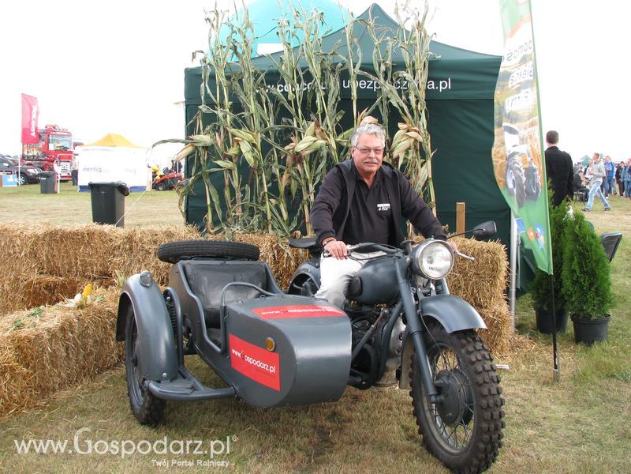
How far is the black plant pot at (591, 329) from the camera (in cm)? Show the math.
Edges: (571, 317), (611, 317)
Actual span ≈ 31.8 cm
Span in pixels = 611 - 571 = 40 px
Focal length ≈ 600 px
Distance from the camera = focal length · actual span / span in pixels = 600 · 31.8 / 40 = 477.0 cm
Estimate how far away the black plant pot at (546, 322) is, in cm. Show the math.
Edges: (535, 321), (567, 321)
Actual span ≈ 27.9 cm
Span in pixels = 567 - 535 = 32 px
Distance from the camera = focal length · actual span / span in pixels = 600 · 27.9 / 32 = 523.1 cm
